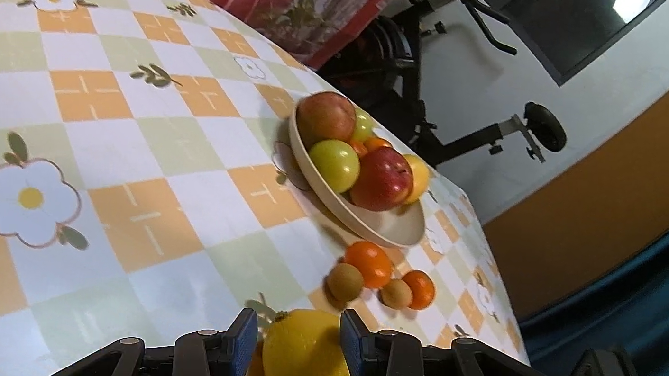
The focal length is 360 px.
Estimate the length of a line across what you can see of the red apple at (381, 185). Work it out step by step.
Real size ≈ 6.3 cm
Opposite edges: (374, 211), (393, 149)
Apparent size = √((393 − 374)² + (211 − 149)²) = 65 px
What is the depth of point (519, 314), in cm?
89.2
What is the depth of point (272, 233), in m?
0.258
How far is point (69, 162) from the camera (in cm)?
17.4
